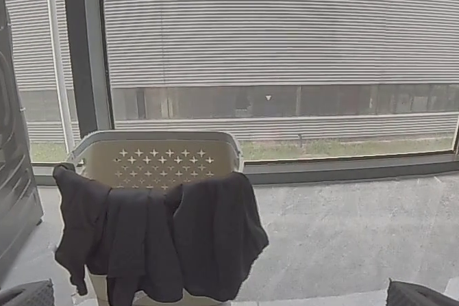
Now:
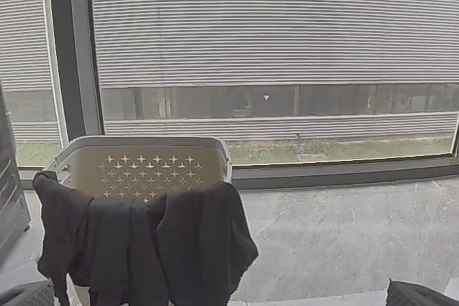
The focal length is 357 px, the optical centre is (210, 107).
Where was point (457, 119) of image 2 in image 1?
[458, 118]
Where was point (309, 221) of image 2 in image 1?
[315, 214]
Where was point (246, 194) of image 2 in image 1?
[255, 186]
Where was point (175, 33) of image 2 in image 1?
[183, 32]
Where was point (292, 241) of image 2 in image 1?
[298, 233]
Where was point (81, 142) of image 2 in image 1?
[96, 136]
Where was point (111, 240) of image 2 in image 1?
[128, 228]
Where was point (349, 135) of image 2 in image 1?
[352, 132]
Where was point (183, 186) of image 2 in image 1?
[196, 178]
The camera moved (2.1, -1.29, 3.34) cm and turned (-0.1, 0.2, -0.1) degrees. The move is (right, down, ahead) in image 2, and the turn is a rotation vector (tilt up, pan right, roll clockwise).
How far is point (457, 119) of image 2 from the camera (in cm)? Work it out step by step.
Match in image 1: (458, 118)
Lens distortion: too large to triangulate
Depth by eye ≈ 128.1 cm
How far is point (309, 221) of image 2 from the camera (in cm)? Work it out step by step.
Match in image 1: (315, 214)
Lens distortion: too large to triangulate
Depth by eye ≈ 106.3 cm
